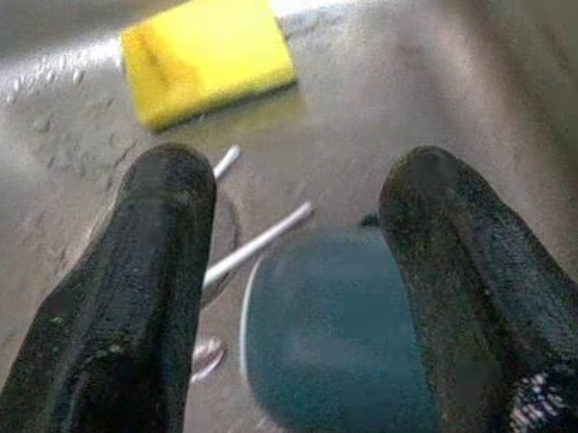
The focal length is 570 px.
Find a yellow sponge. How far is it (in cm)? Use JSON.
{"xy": [207, 52], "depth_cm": 30.8}
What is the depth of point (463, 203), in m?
0.077
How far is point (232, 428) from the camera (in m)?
0.233
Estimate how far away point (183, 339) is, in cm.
7.1
